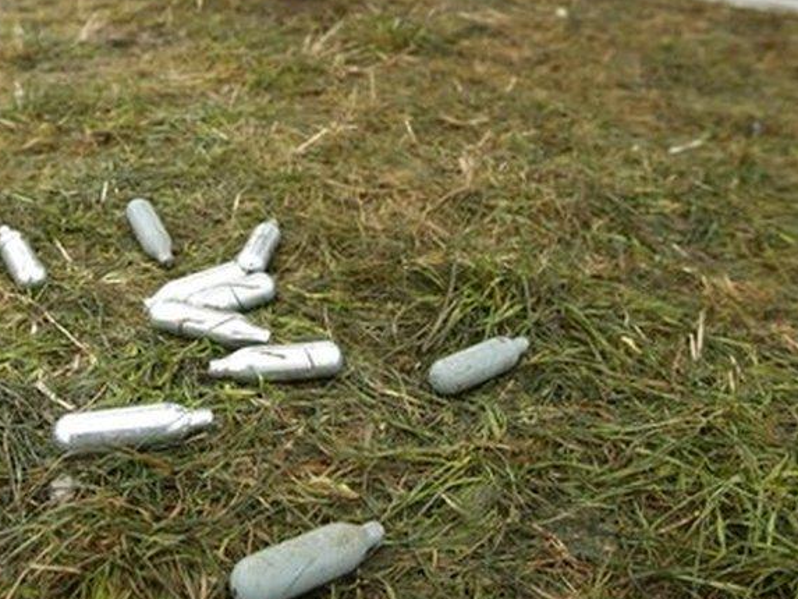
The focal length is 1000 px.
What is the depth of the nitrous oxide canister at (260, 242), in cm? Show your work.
Opposite edges: (277, 221), (245, 271)
Actual size ≈ 3.4 cm
Size in pixels = √((277 − 245)² + (271 − 221)²) = 59 px
Distance from the camera = focal length × actual size ÷ size in pixels = 1000 × 3.4 ÷ 59 = 57.6 cm
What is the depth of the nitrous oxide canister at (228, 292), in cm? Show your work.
Opposite edges: (182, 300), (270, 275)
Actual size ≈ 5.0 cm
Size in pixels = √((270 − 182)² + (300 − 275)²) = 91 px
Distance from the camera = focal length × actual size ÷ size in pixels = 1000 × 5.0 ÷ 91 = 54.9 cm
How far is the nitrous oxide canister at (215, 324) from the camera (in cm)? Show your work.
Opposite edges: (146, 313), (270, 336)
Actual size ≈ 6.5 cm
Size in pixels = √((270 − 146)² + (336 − 313)²) = 126 px
Distance from the camera = focal length × actual size ÷ size in pixels = 1000 × 6.5 ÷ 126 = 51.6 cm
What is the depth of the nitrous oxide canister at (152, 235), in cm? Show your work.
Opposite edges: (132, 199), (168, 265)
Actual size ≈ 4.5 cm
Size in pixels = √((168 − 132)² + (265 − 199)²) = 75 px
Distance from the camera = focal length × actual size ÷ size in pixels = 1000 × 4.5 ÷ 75 = 60.0 cm
